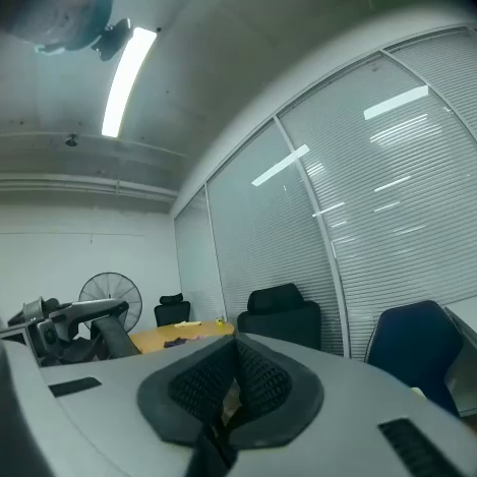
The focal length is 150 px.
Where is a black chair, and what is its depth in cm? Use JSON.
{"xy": [285, 309], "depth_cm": 90.2}
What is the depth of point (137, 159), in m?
1.946
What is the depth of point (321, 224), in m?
0.856
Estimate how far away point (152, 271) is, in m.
2.150
